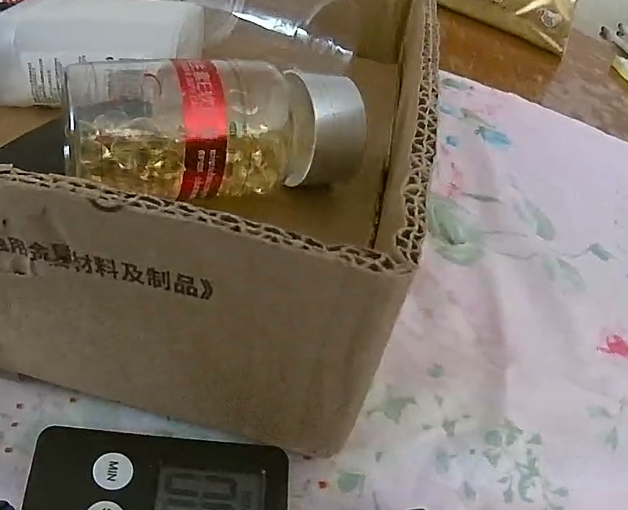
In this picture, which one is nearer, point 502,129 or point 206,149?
point 206,149

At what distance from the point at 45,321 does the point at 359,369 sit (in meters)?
0.075

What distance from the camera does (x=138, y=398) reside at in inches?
5.72

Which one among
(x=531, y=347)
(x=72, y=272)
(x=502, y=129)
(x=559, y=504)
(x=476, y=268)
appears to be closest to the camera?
(x=72, y=272)

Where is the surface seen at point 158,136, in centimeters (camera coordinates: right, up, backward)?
(-4.1, 3.4, -15.6)

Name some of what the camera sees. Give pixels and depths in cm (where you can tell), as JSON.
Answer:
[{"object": "pink floral cloth", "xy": [545, 326], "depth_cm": 21.0}, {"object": "open cardboard box", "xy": [74, 310], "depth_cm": 12.3}, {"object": "white plastic bottle", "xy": [82, 47], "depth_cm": 20.7}, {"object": "clear plastic cup", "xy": [262, 8]}]

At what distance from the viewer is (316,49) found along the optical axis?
0.257 m

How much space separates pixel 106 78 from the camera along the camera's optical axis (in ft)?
0.504

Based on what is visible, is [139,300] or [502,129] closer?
[139,300]

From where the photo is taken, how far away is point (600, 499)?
0.532 ft

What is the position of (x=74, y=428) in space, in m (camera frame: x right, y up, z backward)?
(-0.064, -0.046, -0.142)

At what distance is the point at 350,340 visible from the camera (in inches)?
4.48

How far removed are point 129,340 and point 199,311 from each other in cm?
2.4

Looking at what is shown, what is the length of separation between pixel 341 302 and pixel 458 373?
0.312 ft

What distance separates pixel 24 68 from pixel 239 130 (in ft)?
0.358

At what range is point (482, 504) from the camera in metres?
0.155

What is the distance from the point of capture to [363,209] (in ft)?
0.686

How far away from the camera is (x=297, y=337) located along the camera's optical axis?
11.6 cm
